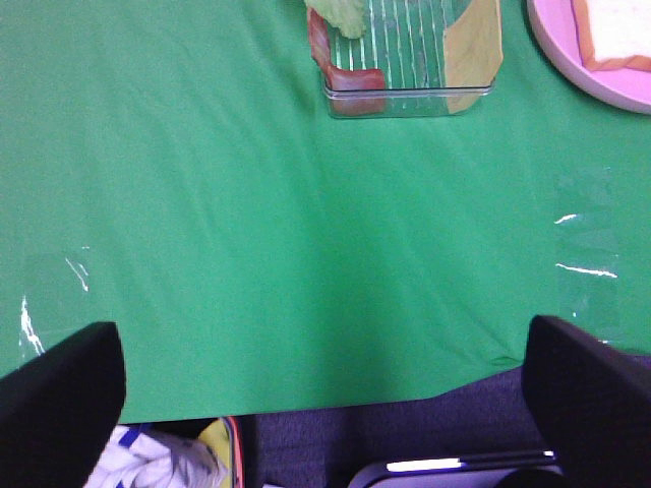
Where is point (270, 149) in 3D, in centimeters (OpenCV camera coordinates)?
(-4.4, -5.9, 41.2)

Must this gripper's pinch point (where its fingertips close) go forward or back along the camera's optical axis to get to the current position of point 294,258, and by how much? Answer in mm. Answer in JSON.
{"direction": "forward", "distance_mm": 270}

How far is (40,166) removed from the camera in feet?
1.318

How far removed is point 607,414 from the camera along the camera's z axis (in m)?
0.091

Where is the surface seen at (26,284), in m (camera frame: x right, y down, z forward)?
(-0.222, 0.047, 0.380)

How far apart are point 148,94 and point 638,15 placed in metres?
0.414

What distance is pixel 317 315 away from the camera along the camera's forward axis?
0.381 metres

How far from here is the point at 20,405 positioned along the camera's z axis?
82mm

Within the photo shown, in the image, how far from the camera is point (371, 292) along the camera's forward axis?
0.387m

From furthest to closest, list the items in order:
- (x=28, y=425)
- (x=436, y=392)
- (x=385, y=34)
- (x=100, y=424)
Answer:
(x=385, y=34), (x=436, y=392), (x=100, y=424), (x=28, y=425)

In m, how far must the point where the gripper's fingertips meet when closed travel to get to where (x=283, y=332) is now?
0.264

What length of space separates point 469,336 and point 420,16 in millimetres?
278

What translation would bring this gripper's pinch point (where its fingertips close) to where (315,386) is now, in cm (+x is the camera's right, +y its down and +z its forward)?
(-0.5, 9.0, 24.9)

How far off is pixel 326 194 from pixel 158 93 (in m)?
0.165

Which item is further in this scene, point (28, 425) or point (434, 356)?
point (434, 356)

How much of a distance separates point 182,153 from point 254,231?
0.291 feet

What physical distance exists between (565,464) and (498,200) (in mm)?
324

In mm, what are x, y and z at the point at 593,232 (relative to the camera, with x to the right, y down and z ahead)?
(216, 9, 405)

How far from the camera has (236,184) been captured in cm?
40.4

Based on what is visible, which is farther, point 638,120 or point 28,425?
point 638,120

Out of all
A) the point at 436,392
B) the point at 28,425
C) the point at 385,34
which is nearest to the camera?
the point at 28,425

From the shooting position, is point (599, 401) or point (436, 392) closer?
point (599, 401)

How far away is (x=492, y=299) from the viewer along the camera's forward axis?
38.9 centimetres

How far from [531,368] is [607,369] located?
2.8cm

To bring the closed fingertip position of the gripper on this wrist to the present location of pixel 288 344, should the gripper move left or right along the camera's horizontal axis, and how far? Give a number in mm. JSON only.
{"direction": "left", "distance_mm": 26}

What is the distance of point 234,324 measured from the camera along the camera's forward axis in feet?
1.240

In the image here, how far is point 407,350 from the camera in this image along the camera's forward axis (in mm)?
378
